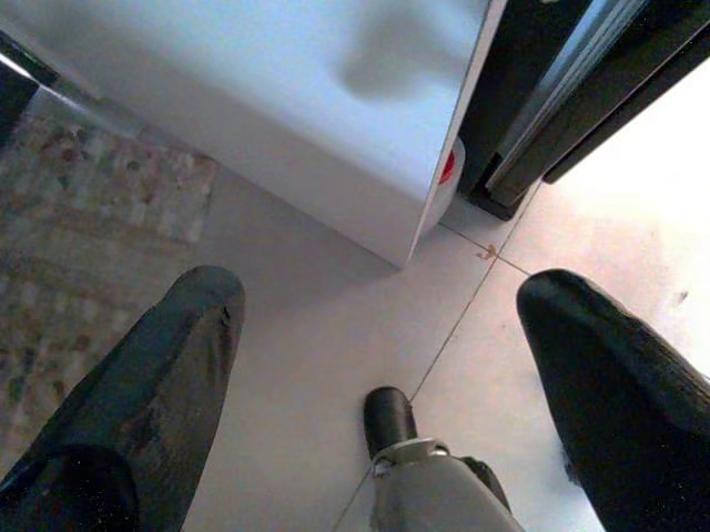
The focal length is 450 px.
distance camera to the patterned rug at [99, 210] ... 67.4 cm.
camera depth of the surface at [582, 473] ... 8.2 cm.
range to the surface at [398, 403] ... 59.9 cm.
the surface at [503, 226] depth estimate ... 63.3 cm.
measured depth of the surface at [537, 171] ... 45.6 cm.
